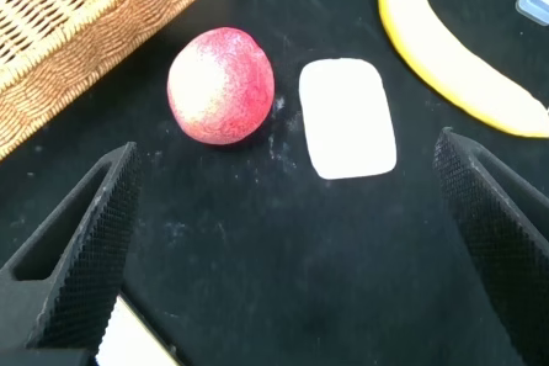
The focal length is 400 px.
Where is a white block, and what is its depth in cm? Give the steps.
Position in the image: (348, 116)
Endpoints: (338, 59), (356, 176)
Size in the image = √((356 - 338)² + (176 - 59)²) = 118 px
Actual size ≈ 8.8 cm
Depth = focal length · actual size / size in the image = 400 · 8.8 / 118 = 29.8 cm
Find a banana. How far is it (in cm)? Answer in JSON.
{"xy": [458, 52], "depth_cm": 28.9}
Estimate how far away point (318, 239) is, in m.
0.279
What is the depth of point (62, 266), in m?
0.075
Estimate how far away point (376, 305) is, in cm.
27.5
